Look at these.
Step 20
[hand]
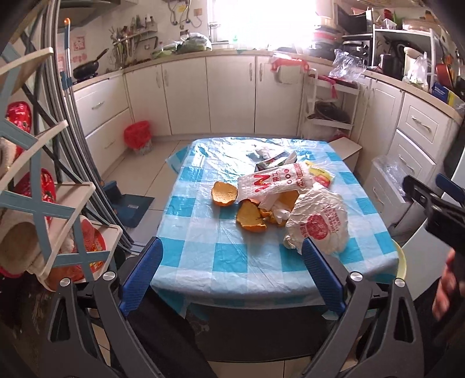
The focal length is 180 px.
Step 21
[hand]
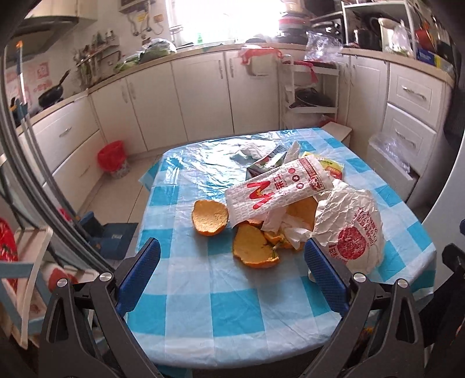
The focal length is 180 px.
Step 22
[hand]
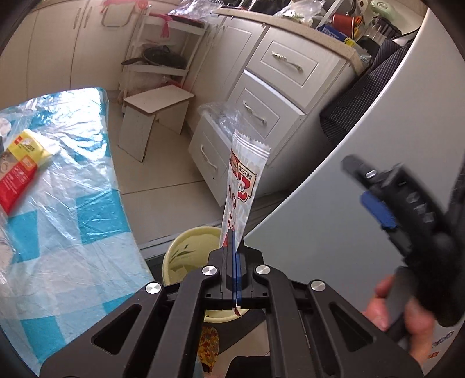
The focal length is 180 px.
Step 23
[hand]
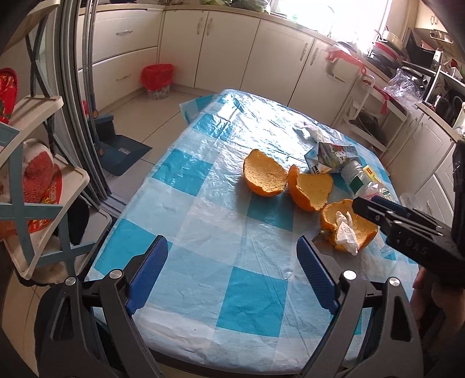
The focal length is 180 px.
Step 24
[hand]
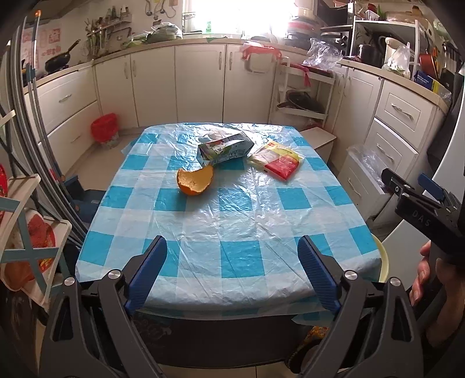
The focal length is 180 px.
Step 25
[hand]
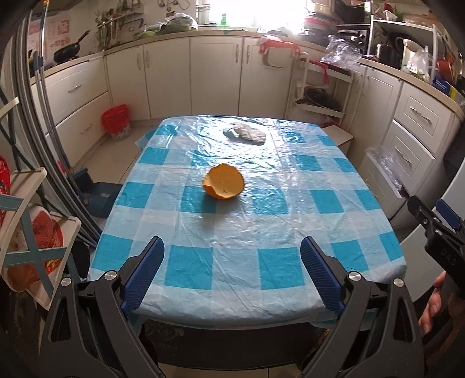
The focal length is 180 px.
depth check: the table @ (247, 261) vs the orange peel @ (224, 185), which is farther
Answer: the orange peel
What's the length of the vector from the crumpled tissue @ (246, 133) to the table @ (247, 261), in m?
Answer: about 0.301 metres
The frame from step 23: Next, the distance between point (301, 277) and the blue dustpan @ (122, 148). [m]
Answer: about 0.886 metres
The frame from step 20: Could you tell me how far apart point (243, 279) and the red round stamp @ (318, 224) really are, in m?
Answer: about 0.152 metres
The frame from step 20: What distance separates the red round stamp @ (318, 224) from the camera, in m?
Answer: about 0.271 metres
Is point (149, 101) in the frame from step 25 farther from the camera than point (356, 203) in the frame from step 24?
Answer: yes
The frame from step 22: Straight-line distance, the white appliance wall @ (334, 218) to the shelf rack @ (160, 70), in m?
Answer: about 1.028 metres
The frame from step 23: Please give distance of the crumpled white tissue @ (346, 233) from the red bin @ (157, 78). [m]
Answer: about 1.351 metres
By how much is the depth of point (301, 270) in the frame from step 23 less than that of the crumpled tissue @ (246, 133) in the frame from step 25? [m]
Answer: 0.255 metres
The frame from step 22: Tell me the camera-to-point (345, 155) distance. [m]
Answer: about 0.278 metres
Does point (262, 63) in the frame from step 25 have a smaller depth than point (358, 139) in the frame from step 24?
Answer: no
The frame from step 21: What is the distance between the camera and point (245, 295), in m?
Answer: about 0.182 metres
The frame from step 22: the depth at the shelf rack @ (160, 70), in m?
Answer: about 0.762 metres
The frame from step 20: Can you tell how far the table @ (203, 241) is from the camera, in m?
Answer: about 0.305 metres
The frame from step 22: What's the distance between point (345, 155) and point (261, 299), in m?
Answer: about 0.309 metres
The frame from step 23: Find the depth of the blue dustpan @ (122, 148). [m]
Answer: about 0.740 metres
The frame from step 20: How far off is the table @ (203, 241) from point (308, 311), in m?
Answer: about 0.546 metres
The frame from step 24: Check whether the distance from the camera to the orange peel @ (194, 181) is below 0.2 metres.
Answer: no
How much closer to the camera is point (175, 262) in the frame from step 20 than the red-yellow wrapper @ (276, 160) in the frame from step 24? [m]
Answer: 0.109 metres
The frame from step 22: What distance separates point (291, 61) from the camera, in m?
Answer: about 0.438 metres
